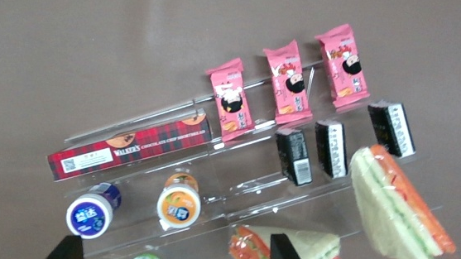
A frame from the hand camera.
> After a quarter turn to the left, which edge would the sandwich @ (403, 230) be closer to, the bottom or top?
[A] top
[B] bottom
A
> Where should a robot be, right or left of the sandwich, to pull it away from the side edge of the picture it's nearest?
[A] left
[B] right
A
